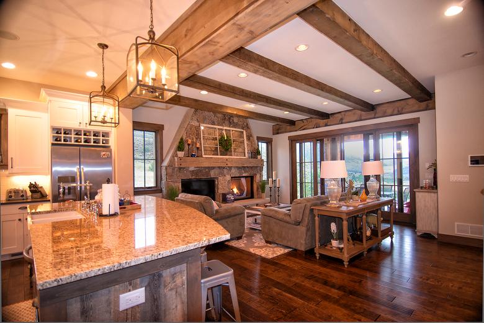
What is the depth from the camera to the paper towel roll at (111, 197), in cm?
219.9
